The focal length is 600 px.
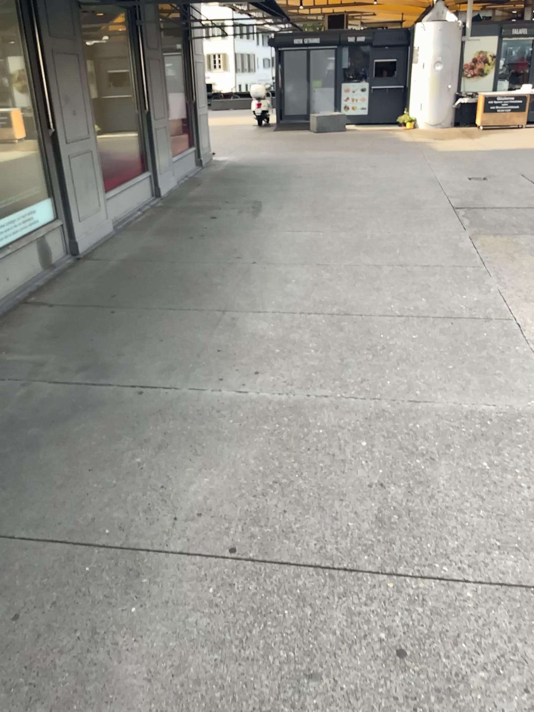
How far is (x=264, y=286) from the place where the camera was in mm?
4438

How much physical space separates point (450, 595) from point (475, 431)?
97 centimetres

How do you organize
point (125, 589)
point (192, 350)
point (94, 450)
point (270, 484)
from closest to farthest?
1. point (125, 589)
2. point (270, 484)
3. point (94, 450)
4. point (192, 350)

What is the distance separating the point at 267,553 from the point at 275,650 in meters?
0.36

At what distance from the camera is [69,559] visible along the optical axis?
197cm

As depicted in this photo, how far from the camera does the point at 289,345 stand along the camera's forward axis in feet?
11.5

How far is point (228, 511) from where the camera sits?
217 centimetres

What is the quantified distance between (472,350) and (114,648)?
97.4 inches

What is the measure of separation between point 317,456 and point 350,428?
0.26 meters

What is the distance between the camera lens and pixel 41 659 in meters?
1.64

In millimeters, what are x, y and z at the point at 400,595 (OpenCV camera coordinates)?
(406, 745, 1802)

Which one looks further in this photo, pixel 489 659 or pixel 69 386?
pixel 69 386

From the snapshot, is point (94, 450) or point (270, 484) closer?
point (270, 484)

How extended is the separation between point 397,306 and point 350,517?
217cm

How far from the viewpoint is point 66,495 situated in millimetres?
2277

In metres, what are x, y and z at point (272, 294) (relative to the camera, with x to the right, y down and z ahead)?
(0.05, -0.38, 4.27)

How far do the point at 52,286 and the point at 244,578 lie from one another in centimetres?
343

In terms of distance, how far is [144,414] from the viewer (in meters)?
2.82

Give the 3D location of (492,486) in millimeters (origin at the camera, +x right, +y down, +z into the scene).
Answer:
(854, 522, 2254)

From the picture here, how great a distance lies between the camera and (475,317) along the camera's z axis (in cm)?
382

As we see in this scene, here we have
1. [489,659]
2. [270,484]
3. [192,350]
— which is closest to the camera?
[489,659]

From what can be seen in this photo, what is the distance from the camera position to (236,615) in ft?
5.73

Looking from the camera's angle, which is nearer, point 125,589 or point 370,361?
point 125,589
